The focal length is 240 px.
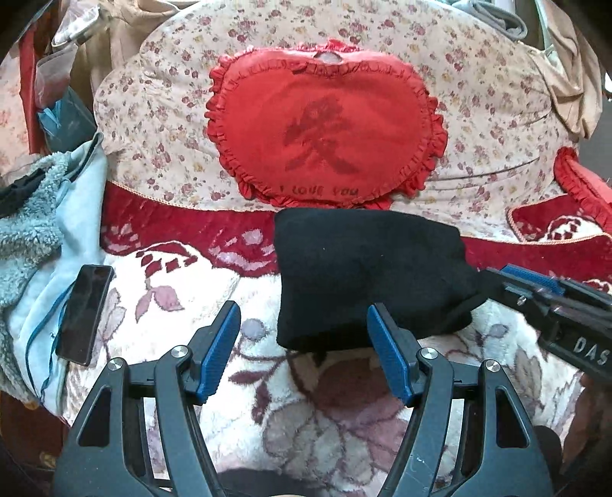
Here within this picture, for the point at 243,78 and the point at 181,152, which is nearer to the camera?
the point at 243,78

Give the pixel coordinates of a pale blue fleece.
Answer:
[34, 229]

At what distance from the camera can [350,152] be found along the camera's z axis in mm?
339

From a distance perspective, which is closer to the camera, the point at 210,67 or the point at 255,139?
the point at 255,139

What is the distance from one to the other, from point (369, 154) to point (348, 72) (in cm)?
13.7

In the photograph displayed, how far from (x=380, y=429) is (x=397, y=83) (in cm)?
43.6

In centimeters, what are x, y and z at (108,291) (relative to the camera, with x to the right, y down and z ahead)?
(-28.0, 5.9, 24.8)

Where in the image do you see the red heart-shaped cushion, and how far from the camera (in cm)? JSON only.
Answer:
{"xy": [325, 133], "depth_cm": 32.5}

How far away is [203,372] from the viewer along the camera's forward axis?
0.066 meters

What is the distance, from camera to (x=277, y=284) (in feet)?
0.837

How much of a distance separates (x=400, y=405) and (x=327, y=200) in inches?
13.10

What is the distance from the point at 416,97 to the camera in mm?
286

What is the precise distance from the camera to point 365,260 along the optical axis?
197 mm

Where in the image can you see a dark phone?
(84, 313)

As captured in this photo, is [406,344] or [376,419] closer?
[406,344]

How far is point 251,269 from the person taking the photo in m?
0.268

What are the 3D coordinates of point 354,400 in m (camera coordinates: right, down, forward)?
(0.044, 0.131, 0.171)

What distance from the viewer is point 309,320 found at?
16.7cm

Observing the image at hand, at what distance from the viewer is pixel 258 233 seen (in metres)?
0.308

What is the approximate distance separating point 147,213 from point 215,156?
0.621 ft
